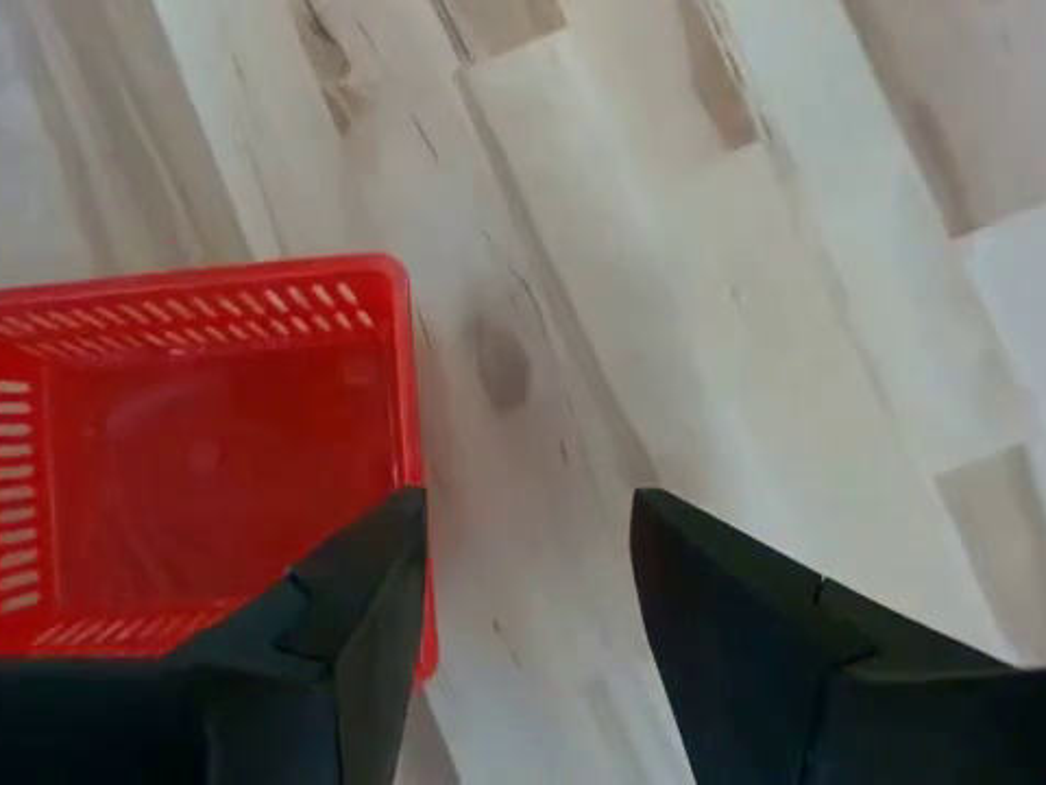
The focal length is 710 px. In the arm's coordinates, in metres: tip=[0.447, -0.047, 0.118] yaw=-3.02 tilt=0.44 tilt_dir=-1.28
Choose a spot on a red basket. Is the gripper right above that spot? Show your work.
Red basket: at (136, 432)
Spot straight below the gripper: (540, 487)
Gap right in the picture ≈ -0.143 m
Gap up in the picture ≈ 0.019 m
Picture right, in the arm's axes = (cos(yaw), sin(yaw)) = (cos(-3.02), sin(-3.02)) = (-0.993, -0.121)
Picture up, in the arm's axes = (-sin(yaw), cos(yaw)) = (0.121, -0.993)
Move = gap right × picture right + gap up × picture up = -0.143 × (-0.993, -0.121) + 0.019 × (0.121, -0.993) = (0.144, -0.002) m
Target = tip + move = (0.447, -0.047) + (0.144, -0.002) = (0.591, -0.049) m
Length of the move = √(0.144² + (-0.002)²) = 0.144 m
Lined up (within 0.02 m)? 0.144 ≥ 0.02, so no
